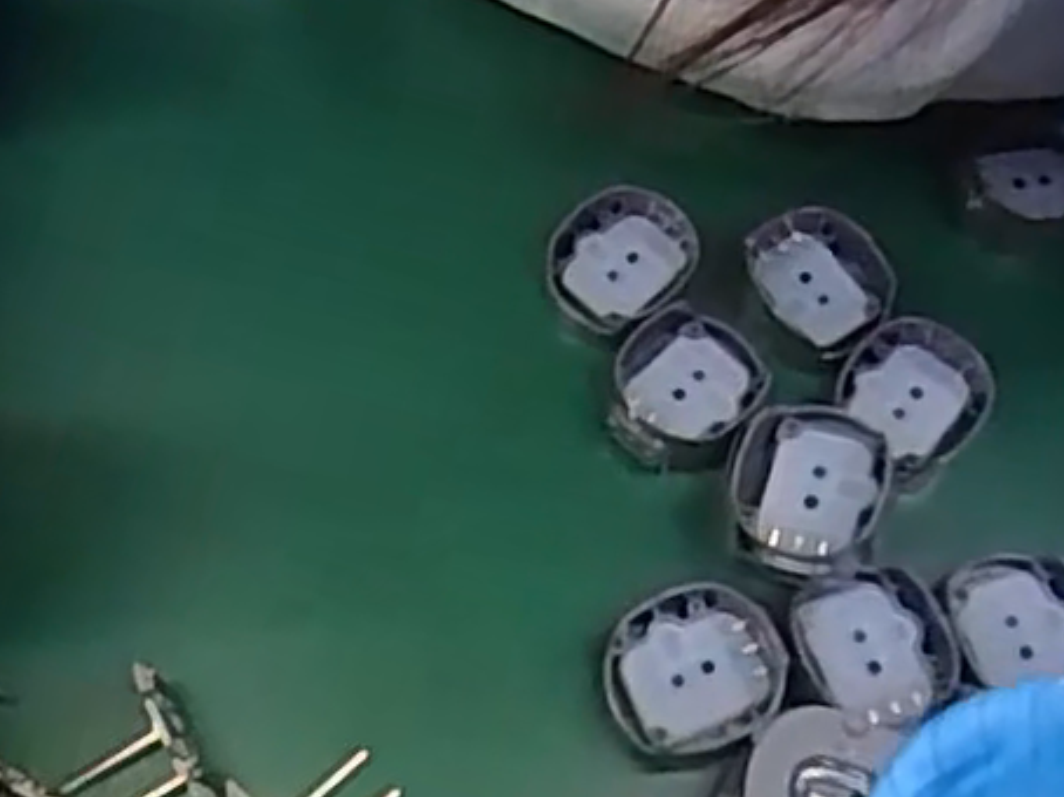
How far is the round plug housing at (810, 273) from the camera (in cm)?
28.0
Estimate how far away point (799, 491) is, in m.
0.24
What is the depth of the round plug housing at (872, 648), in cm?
24.5
